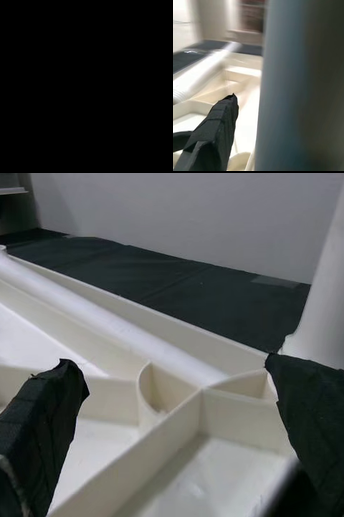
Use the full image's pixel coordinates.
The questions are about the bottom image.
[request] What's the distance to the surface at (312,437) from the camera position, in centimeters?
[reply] It's about 7.7cm away.
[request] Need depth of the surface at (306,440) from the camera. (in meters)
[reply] Close to 0.080m.
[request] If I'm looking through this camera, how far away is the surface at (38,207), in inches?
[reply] Roughly 31.5in.
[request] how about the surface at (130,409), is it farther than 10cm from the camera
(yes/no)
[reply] Yes.
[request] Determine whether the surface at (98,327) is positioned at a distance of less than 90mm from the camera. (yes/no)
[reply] No.
